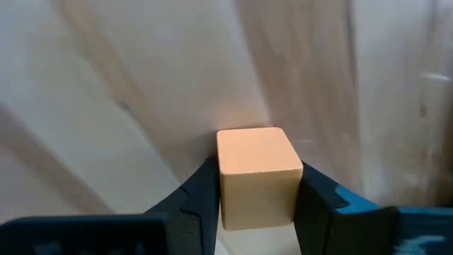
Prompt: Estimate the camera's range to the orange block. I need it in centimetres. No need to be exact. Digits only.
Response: 8

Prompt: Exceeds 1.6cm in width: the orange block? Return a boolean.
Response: True

